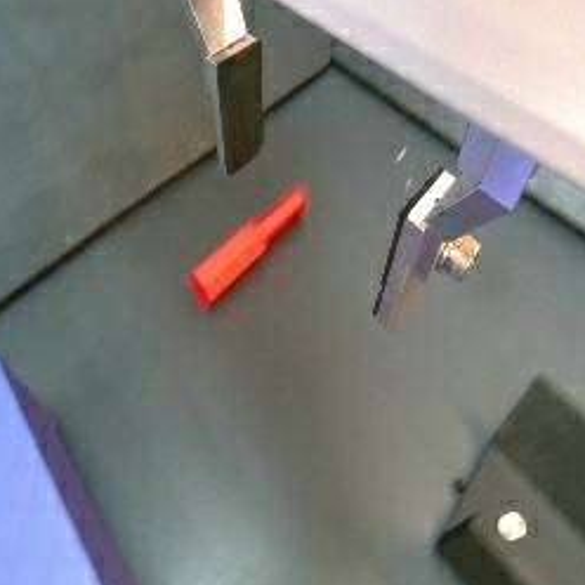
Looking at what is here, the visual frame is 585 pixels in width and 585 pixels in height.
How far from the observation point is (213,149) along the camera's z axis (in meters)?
0.33

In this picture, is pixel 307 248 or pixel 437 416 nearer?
pixel 437 416

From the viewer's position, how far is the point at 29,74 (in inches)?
9.79

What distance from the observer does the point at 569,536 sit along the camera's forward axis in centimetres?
19.4

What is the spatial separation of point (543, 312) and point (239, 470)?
228 mm

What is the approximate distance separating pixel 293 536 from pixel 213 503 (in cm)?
4.5

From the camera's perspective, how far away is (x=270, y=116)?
35.9cm

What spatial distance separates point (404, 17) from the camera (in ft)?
0.23

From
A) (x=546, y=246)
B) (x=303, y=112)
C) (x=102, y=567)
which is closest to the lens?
(x=102, y=567)

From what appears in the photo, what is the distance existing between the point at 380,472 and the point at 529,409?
85mm

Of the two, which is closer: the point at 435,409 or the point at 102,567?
the point at 102,567

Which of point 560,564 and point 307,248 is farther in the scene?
point 307,248

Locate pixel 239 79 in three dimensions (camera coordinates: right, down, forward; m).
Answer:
(-0.022, -0.066, 0.152)

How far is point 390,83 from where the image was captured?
0.37 m

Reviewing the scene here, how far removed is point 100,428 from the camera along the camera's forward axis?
216 millimetres

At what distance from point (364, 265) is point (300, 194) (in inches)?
2.52

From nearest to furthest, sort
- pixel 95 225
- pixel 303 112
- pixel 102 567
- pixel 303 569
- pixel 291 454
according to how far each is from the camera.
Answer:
pixel 102 567, pixel 303 569, pixel 291 454, pixel 95 225, pixel 303 112

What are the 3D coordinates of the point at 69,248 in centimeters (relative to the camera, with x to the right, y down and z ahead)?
(-16.3, -2.4, 26.6)

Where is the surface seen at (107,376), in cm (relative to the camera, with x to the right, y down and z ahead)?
(-11.8, 4.0, 23.1)

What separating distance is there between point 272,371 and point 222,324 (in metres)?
0.04

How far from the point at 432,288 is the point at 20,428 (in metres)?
0.26

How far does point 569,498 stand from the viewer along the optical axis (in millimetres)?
196

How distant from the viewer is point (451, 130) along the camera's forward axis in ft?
1.12
